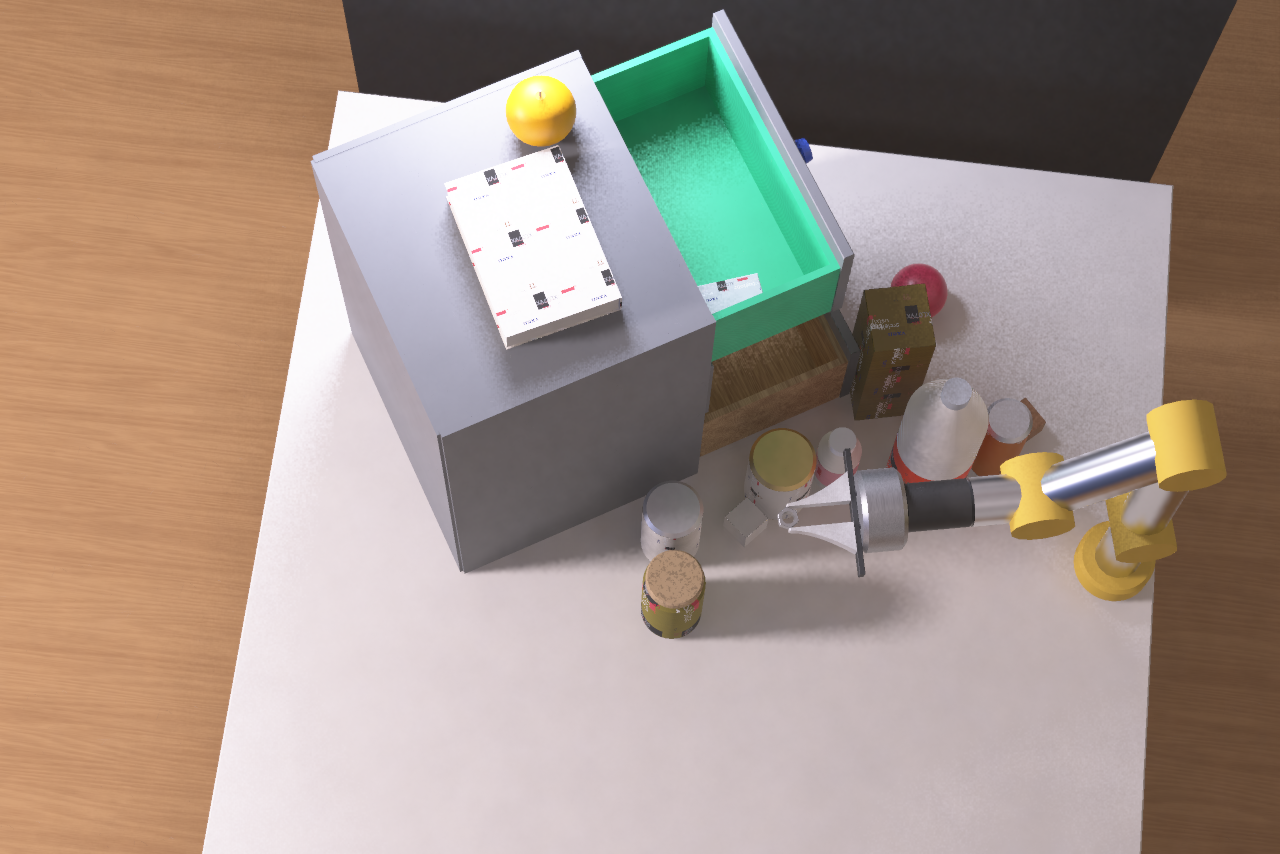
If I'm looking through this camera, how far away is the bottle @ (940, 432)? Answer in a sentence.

Looking through the camera, the bottle @ (940, 432) is about 8.5 feet away.

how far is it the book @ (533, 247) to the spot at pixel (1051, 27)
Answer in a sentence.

The direct distance between the book @ (533, 247) and the spot at pixel (1051, 27) works out to 2.6 feet.

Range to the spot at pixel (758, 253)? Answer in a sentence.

The depth at the spot at pixel (758, 253) is 8.5 feet.

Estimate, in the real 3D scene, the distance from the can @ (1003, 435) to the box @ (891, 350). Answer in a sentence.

The direct distance between the can @ (1003, 435) and the box @ (891, 350) works out to 0.5 feet.

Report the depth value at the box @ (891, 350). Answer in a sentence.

The z-distance from the camera to the box @ (891, 350) is 8.8 feet.

